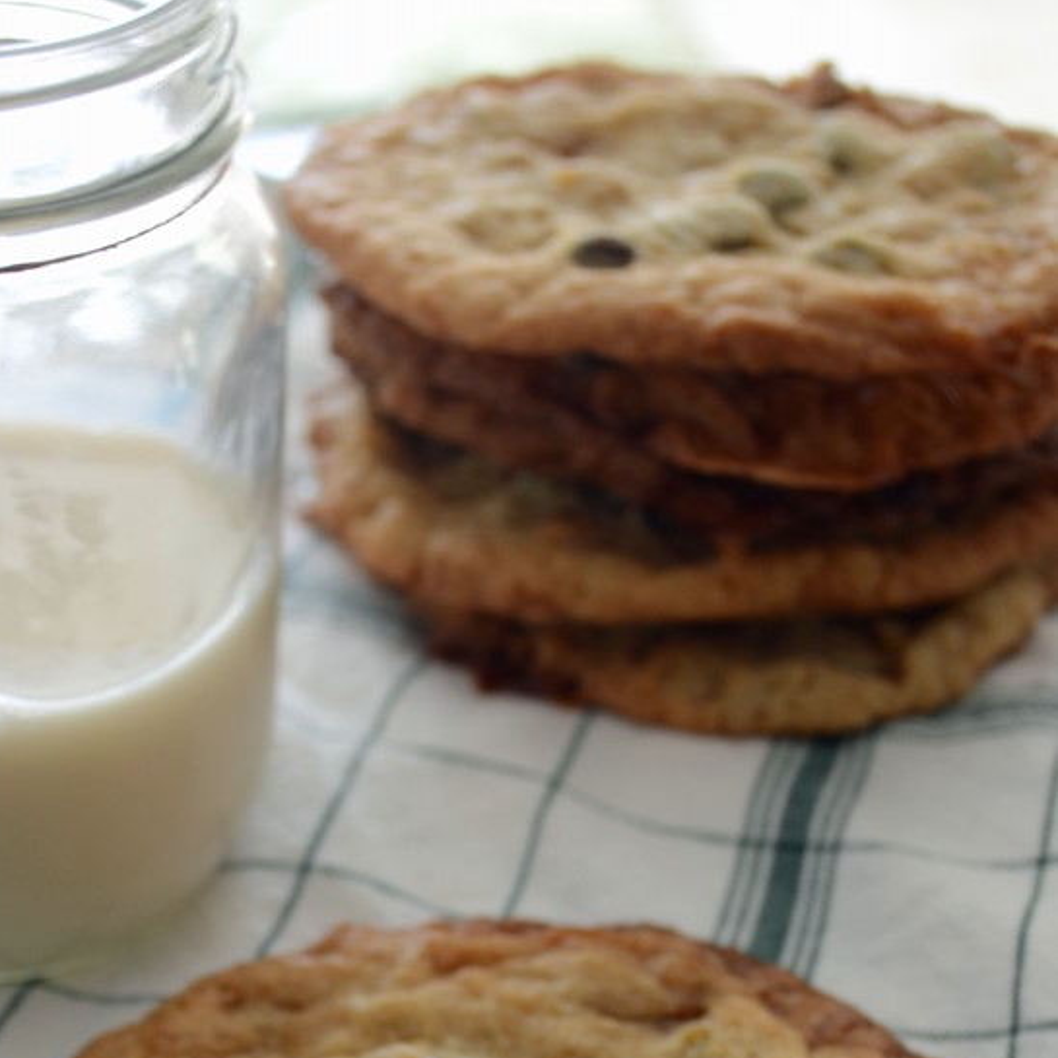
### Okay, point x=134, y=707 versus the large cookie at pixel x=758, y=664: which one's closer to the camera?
Point x=134, y=707.

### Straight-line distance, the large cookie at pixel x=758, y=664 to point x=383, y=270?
87 mm.

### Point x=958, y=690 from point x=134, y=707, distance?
143 mm.

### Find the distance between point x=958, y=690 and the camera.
494 mm.

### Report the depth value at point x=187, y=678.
436 mm.

